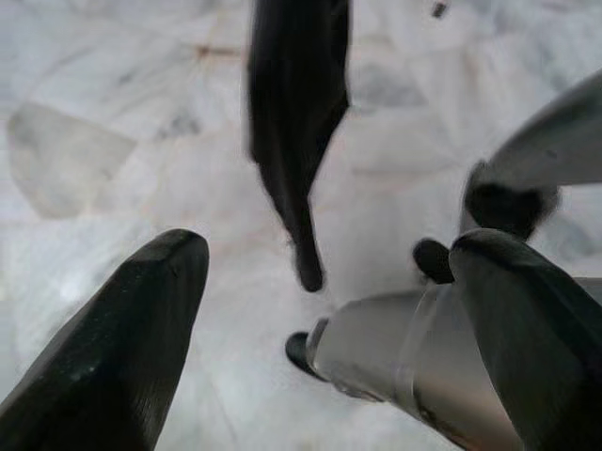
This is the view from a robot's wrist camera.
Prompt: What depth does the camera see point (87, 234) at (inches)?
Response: ~31.8 in

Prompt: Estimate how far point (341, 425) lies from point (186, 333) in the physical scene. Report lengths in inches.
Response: ~26.5 in

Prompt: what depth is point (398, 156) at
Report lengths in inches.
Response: ~34.3 in

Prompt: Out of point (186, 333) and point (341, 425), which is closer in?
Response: point (186, 333)

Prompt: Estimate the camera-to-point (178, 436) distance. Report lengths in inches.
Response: ~26.3 in

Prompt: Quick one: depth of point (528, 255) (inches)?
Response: ~3.1 in

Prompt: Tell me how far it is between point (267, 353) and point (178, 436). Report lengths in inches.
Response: ~8.0 in

